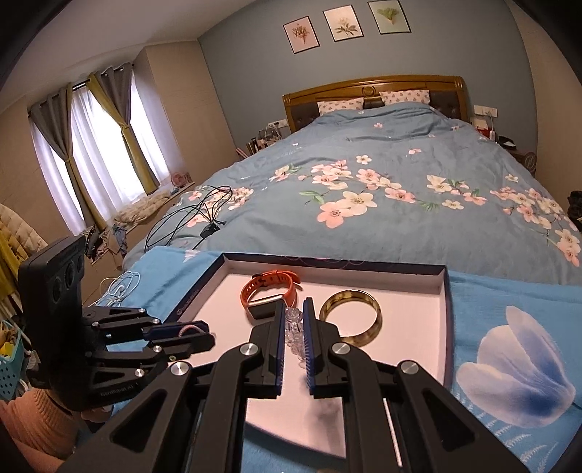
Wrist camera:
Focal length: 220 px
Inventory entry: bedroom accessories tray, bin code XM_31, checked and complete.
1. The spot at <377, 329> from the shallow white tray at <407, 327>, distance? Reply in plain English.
Just about 3.1 centimeters.
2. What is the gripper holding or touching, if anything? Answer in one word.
Bracelet
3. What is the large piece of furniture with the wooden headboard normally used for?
It is normally used for sleeping or resting.
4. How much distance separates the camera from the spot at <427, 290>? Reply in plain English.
20.3 centimeters.
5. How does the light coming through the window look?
Very bright, almost washed out
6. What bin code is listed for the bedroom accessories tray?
The bin code listed is XM_31.
